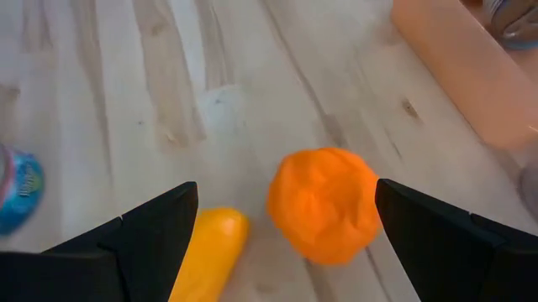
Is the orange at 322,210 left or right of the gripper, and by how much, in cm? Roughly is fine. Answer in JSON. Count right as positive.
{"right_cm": 2}
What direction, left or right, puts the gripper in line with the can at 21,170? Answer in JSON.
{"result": "left"}
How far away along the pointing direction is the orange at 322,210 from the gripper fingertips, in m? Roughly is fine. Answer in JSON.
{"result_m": 0.04}
